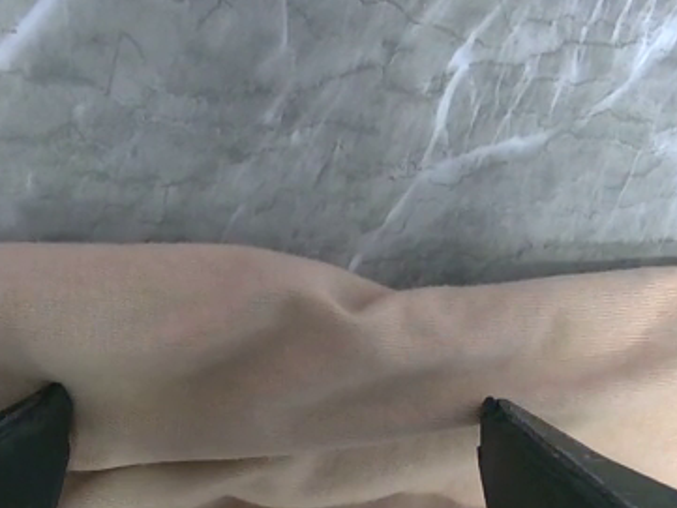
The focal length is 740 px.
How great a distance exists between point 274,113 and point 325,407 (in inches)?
2.41

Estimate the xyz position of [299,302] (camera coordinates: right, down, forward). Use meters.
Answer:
(-0.008, 0.010, 0.145)

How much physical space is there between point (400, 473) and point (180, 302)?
0.07 m

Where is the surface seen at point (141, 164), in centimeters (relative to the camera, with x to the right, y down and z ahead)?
(-3.7, -1.7, 13.7)

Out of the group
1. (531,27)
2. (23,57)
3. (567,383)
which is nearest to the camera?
(23,57)

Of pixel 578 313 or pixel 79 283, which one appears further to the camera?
pixel 578 313

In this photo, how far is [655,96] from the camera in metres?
0.17

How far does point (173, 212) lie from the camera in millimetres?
142

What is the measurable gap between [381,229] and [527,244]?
0.04 metres

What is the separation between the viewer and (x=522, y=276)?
0.569ft

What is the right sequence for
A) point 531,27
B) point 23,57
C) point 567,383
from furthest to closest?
point 567,383 > point 531,27 > point 23,57

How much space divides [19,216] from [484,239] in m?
0.10

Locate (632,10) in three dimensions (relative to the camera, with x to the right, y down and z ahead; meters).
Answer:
(0.060, -0.049, 0.157)

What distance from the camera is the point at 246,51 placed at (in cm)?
13.5

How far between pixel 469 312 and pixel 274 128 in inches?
2.25

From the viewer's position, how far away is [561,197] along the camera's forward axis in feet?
0.55

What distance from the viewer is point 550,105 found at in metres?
0.16

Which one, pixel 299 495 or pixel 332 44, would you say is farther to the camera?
pixel 299 495

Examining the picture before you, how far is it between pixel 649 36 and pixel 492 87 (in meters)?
0.04

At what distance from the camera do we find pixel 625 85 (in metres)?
0.16

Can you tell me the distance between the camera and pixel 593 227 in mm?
174

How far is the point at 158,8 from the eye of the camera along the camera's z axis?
0.421 ft

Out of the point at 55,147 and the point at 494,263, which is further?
the point at 494,263
